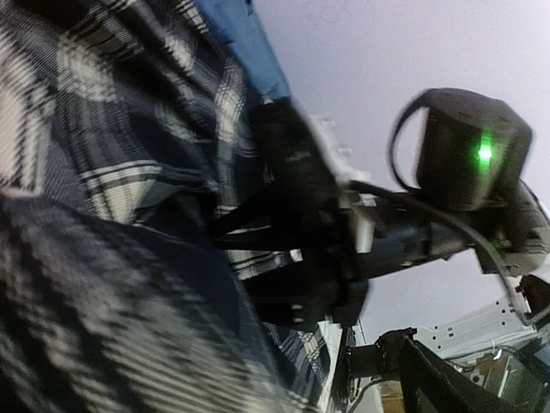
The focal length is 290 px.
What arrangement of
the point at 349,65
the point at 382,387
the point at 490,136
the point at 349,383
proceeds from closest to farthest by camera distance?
the point at 490,136, the point at 349,383, the point at 349,65, the point at 382,387

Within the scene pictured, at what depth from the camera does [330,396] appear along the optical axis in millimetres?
392

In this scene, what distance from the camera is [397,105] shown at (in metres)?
0.522

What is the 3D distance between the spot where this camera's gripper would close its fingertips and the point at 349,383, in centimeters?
47.6

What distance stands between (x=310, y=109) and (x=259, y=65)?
226mm

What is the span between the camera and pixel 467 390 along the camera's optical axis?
0.055 meters

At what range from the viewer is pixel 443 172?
0.149 meters

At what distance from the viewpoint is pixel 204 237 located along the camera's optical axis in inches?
7.60

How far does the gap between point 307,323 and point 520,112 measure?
0.614 m

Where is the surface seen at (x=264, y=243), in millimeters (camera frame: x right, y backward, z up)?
(-12, -207, -23)

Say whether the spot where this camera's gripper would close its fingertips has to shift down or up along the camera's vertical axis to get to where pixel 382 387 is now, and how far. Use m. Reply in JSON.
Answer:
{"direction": "down", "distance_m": 0.493}

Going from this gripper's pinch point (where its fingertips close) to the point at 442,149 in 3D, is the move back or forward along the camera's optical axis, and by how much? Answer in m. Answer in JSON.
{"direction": "forward", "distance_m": 0.051}

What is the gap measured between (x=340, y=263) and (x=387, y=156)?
17.84 inches

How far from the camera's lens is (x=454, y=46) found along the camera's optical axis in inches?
17.53

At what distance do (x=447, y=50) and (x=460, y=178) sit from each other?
49.1cm

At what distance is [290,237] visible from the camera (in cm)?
20.2

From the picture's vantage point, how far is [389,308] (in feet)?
2.278

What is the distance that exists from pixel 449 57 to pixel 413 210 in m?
0.488

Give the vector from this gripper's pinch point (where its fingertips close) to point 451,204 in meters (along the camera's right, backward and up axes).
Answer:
(0.104, -0.064, 0.058)

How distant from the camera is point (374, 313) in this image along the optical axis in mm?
712

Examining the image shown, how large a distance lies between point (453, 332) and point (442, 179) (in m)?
0.353

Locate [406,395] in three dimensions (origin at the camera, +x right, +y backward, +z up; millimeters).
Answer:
(45, -82, -64)

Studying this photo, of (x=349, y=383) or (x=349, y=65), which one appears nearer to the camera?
(x=349, y=383)

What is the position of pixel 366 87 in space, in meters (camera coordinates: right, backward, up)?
(0.173, -0.528, 0.250)

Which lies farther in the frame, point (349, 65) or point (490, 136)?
point (349, 65)

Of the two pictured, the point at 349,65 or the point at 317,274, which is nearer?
the point at 317,274

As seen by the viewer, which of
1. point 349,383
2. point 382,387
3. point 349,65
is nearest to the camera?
point 349,383
